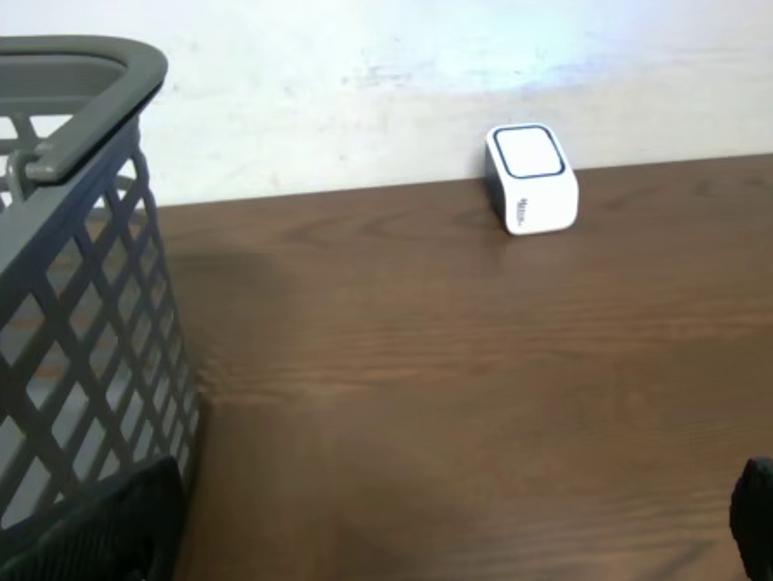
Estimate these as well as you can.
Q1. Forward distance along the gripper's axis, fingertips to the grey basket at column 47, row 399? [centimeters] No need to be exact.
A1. 10

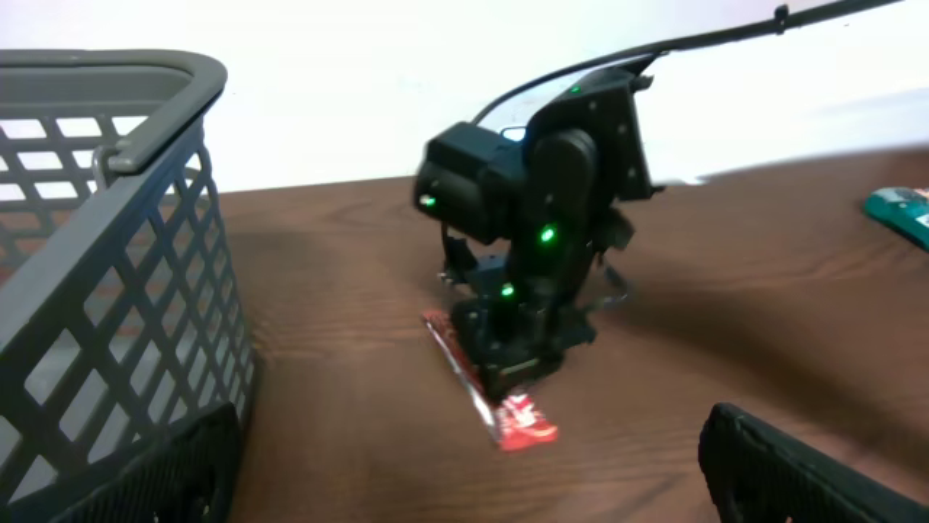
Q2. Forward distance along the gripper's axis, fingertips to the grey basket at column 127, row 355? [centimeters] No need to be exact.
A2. 9

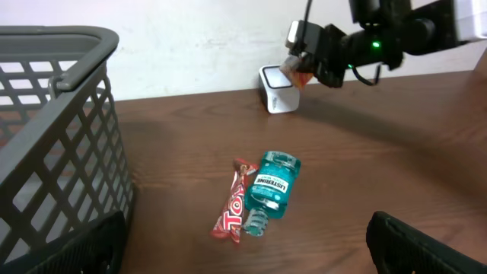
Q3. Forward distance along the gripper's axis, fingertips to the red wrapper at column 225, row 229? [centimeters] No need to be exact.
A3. 21

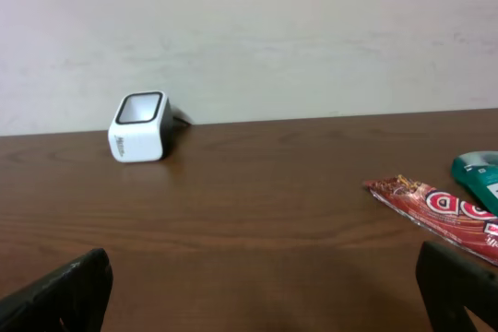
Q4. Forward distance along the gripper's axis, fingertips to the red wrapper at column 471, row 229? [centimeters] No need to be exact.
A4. 16

